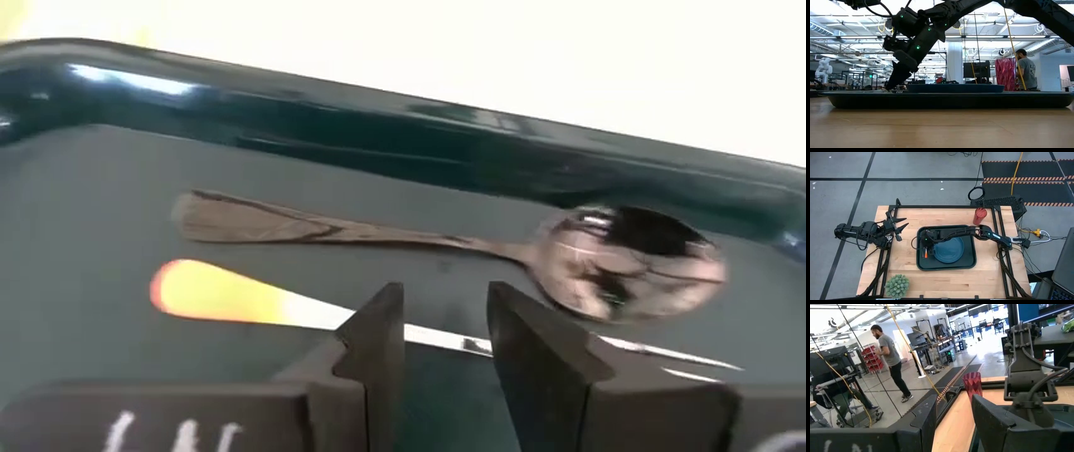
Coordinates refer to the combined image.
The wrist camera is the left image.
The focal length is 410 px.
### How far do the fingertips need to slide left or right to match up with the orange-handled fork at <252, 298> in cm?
left by 5.8

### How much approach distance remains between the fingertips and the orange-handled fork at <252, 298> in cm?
1.5

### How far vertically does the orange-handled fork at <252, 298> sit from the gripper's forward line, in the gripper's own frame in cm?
down by 0.9

